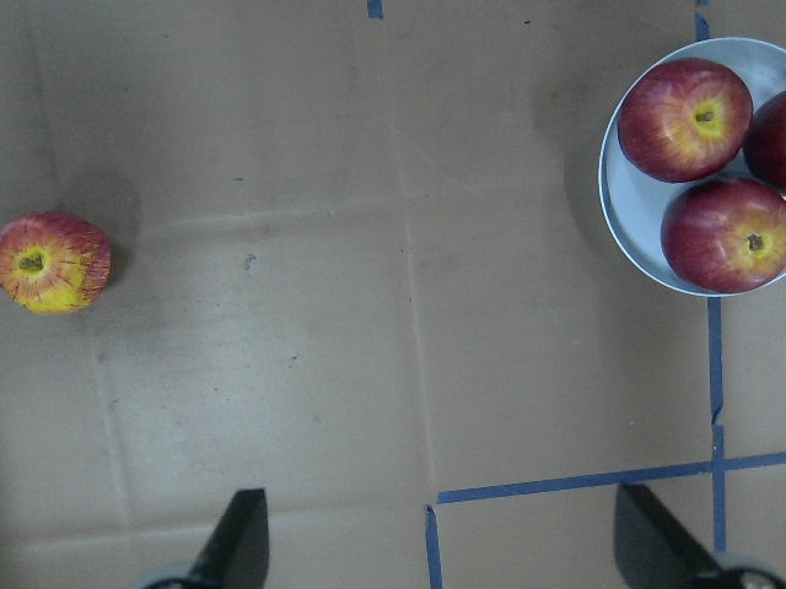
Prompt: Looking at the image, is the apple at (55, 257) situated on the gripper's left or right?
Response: left

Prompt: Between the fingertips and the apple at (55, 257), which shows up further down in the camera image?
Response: the fingertips

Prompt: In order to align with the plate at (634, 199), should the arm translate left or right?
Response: right

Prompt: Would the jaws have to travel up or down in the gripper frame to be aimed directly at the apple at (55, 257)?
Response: up

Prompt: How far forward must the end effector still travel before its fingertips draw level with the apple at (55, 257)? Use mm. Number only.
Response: 210

